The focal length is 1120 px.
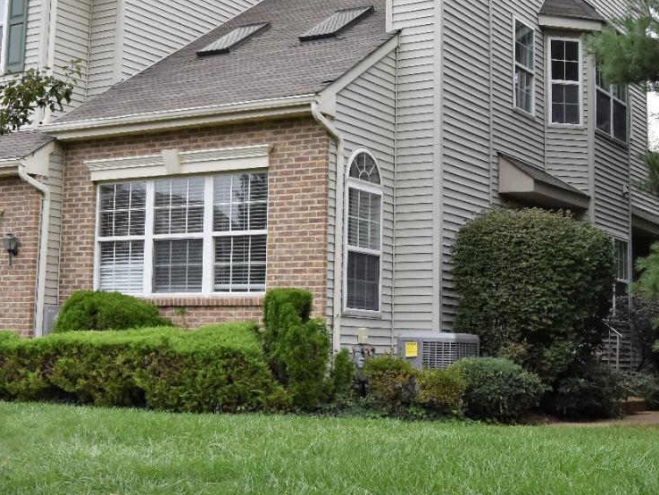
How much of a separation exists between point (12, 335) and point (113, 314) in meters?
1.15

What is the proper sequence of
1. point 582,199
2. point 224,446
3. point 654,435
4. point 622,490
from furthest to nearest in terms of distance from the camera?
point 582,199 → point 654,435 → point 224,446 → point 622,490

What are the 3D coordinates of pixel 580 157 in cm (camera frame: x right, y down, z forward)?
(375, -134, 1656)

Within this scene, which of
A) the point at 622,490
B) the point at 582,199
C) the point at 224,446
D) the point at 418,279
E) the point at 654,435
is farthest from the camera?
the point at 582,199

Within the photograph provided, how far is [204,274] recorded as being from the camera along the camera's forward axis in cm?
1318

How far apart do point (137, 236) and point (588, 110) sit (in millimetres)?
7111

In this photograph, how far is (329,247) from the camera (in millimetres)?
12402

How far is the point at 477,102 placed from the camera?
47.4 ft

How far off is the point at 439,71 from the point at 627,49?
3043 mm

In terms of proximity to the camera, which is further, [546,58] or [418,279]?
[546,58]

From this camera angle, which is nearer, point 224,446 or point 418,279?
point 224,446

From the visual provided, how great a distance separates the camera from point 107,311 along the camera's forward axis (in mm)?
12800

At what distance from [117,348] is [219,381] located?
128 cm

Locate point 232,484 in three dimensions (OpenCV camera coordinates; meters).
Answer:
(-0.50, 1.22, 5.87)

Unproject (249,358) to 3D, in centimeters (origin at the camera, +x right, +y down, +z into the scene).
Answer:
(-79, 110, 1122)

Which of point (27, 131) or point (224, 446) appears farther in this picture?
point (27, 131)

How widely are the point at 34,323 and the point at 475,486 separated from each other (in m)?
9.32

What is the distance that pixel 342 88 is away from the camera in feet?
41.2

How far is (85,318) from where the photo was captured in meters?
12.9

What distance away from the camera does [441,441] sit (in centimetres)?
814

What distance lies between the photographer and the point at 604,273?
12868 mm

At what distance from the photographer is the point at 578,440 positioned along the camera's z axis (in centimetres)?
858

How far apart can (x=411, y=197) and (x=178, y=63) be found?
4458 millimetres
